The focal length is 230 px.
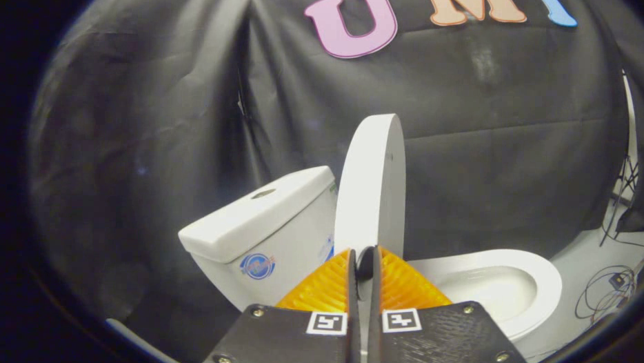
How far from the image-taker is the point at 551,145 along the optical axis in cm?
38.7

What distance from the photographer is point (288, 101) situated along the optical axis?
0.712m

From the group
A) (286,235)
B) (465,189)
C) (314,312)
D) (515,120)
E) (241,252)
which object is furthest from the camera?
(465,189)

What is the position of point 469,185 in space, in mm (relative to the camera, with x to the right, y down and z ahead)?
(429, 22, 562)

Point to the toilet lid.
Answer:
(373,181)

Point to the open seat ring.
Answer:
[540, 295]

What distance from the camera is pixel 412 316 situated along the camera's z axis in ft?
0.213

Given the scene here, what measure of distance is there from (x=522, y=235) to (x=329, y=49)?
3.189ft

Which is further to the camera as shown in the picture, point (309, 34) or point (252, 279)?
point (309, 34)

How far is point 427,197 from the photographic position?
25.04 inches

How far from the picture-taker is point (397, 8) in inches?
18.38

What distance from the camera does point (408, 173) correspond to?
2.105ft

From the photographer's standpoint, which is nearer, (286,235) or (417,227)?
(286,235)

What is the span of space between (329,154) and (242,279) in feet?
1.812

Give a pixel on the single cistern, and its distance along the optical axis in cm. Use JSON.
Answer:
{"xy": [262, 232], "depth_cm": 27.4}

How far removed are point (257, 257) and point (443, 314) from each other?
240mm

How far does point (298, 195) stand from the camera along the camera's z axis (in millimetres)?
349

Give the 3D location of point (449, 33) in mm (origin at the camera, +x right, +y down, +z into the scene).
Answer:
(340, -487, 433)

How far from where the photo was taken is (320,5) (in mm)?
576

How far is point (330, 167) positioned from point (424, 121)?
0.333 metres
